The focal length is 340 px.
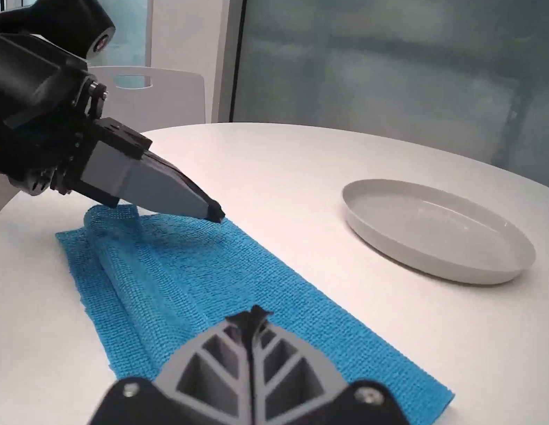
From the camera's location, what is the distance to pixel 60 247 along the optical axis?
21.5 cm

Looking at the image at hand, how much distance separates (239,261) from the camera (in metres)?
0.218

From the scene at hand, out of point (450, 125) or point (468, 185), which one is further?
point (450, 125)

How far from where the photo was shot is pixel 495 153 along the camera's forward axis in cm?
82.1

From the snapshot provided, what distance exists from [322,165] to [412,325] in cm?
32.0

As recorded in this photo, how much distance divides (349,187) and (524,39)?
703 mm

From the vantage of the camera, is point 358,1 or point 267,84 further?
point 267,84

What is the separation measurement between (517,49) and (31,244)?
97.6 centimetres

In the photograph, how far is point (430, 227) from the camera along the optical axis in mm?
342

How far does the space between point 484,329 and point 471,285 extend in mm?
55

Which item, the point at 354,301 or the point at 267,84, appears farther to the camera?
the point at 267,84

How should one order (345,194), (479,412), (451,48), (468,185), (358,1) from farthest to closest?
(358,1) > (451,48) > (468,185) > (345,194) > (479,412)

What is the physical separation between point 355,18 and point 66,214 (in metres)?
0.979

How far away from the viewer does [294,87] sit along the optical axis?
1142 mm

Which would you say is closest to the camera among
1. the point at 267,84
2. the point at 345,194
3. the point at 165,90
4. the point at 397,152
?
the point at 345,194

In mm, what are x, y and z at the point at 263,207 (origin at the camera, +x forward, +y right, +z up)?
(327, -9, 5)

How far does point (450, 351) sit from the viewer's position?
7.45 inches

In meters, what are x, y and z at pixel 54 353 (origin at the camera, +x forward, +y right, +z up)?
(0.140, -0.102, -0.066)

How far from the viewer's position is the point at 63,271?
0.194 m

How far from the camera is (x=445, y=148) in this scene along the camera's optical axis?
0.900 m

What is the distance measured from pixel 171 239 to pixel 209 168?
0.188 m

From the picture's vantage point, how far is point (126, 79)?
39.43 inches

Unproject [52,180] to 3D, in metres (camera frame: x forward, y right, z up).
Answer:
(0.183, -0.129, 0.020)
